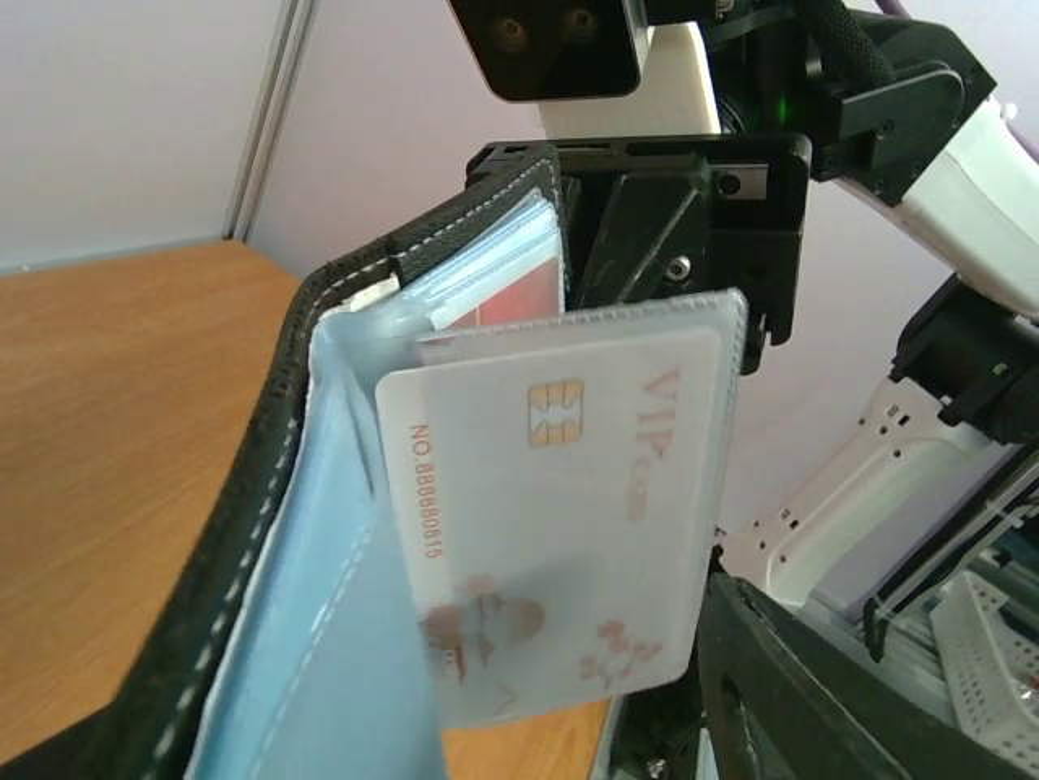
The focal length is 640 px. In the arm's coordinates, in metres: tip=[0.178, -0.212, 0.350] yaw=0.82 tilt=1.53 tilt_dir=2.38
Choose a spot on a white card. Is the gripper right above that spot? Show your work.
White card: at (546, 470)
Where the gripper would land: below the image
Offset right in the image ≈ -0.004 m
Offset up in the image ≈ 0.011 m
Image right, in the arm's axes = (cos(yaw), sin(yaw)) = (cos(0.82), sin(0.82)) = (0.682, 0.731)
Image up, in the arm's axes = (-sin(yaw), cos(yaw)) = (-0.731, 0.682)
Move = offset right × image right + offset up × image up = -0.004 × (0.682, 0.731) + 0.011 × (-0.731, 0.682) = (-0.011, 0.005) m
New position = tip + move = (0.178, -0.212) + (-0.011, 0.005) = (0.167, -0.207) m
Length of the move = √((-0.011)² + 0.005²) = 0.012 m
Lined up (within 0.02 m)? 0.012 < 0.02, so yes
